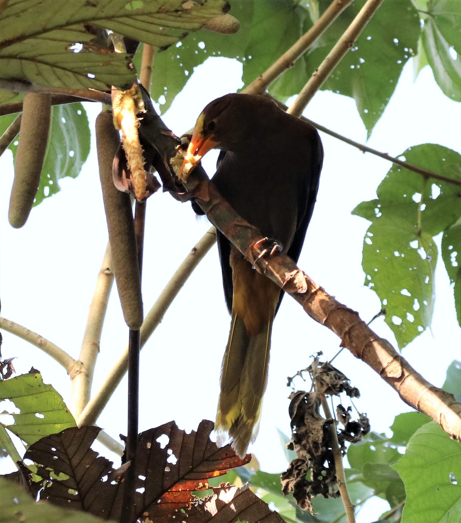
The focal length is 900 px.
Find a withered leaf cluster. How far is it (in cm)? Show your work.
Location: (319, 436)
Endpoints: (304, 509), (332, 366)
Size in pixels = sqrt((332 - 304)**2 + (509 - 366)**2) = 146 px
Real size ~ 16.3 cm
Distance = focal length * real size / size in pixels = 900 * 16.3 / 146 = 100.5 cm
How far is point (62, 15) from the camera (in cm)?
74.2
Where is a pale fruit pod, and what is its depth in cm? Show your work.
Location: (119, 224)
Endpoints: (102, 112), (136, 329)
Size in pixels = sqrt((136 - 102)**2 + (329 - 112)**2) = 220 px
Real size ~ 20.3 cm
Distance = focal length * real size / size in pixels = 900 * 20.3 / 220 = 83.0 cm
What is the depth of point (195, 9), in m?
0.767
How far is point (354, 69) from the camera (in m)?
1.403
